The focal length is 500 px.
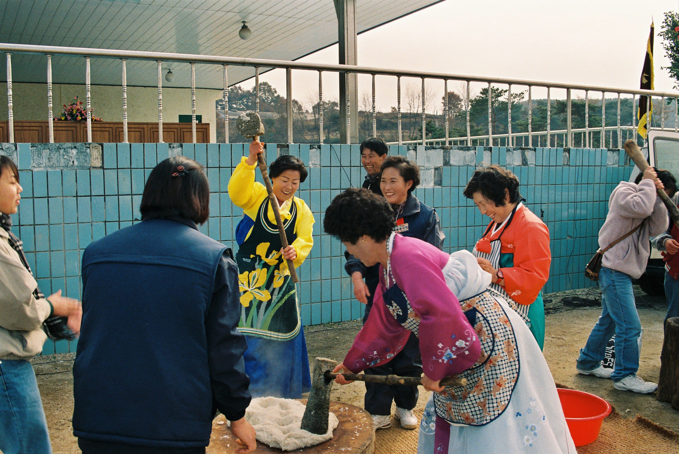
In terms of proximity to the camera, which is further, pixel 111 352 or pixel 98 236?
pixel 98 236

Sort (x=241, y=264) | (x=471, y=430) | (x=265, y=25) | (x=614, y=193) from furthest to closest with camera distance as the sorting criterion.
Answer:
(x=265, y=25) → (x=614, y=193) → (x=241, y=264) → (x=471, y=430)

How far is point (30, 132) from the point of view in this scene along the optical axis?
9.26 m

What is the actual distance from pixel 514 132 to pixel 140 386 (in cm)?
771

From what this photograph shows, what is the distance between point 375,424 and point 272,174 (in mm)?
1770

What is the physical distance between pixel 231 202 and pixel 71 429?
2332 mm

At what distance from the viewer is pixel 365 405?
3312 mm

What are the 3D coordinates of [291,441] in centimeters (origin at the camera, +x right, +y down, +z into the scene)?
(-20, 89, 209)

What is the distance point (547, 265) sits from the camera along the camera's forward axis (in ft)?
8.87

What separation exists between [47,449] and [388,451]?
72.9 inches

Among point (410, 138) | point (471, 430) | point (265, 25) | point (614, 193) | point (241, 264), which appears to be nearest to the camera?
point (471, 430)

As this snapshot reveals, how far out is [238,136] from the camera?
263 inches

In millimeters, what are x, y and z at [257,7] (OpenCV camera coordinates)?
(-1404, -3761, 8570)

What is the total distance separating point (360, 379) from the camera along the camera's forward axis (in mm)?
2152

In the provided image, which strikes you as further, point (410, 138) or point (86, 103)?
point (410, 138)

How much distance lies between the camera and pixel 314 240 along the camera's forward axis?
17.4ft

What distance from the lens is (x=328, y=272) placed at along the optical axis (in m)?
5.36

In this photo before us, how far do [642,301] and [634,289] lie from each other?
2.40 ft

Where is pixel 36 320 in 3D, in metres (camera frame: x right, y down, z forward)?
(-1.19, 0.37, 1.97)

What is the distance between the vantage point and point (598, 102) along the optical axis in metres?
8.22

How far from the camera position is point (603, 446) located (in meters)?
3.08

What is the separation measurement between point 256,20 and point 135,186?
6103 mm

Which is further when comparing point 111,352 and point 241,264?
point 241,264
